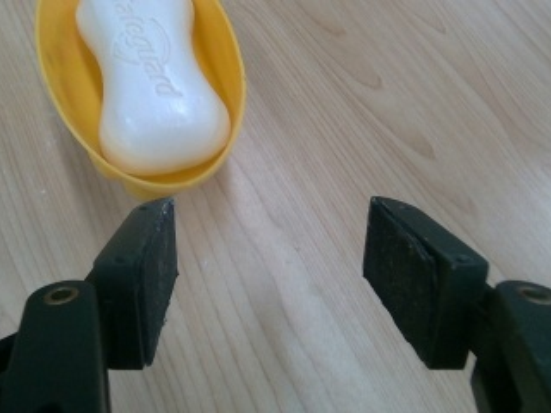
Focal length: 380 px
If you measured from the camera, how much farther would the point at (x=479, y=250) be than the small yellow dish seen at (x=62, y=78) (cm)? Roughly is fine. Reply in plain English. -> Depth difference is 4 centimetres.
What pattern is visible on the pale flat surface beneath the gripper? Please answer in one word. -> Woodgrain
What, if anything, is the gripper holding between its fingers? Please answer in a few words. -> Nothing; the gripper is empty
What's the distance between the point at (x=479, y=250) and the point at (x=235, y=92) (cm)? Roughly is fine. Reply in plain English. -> Around 14 centimetres.
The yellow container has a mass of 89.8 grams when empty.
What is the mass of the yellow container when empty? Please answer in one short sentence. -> The empty yellow container has a mass of 89.8 grams.
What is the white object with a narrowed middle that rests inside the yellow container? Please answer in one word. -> Soap
